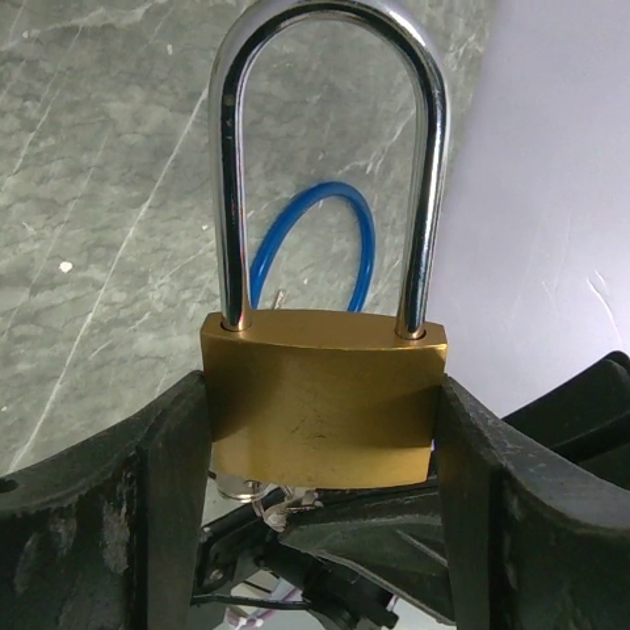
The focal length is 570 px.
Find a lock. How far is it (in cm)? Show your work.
Location: (323, 377)
Edge pixels: (218, 242), (432, 246)
Apparent size = √((432 − 218)² + (246 − 242)²) = 214 px
True size ≈ 4.5 cm
Distance = focal length × true size / apparent size = 570 × 4.5 / 214 = 12.0 cm
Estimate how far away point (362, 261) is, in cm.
56.3
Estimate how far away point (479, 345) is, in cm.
74.3
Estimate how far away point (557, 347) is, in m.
0.693
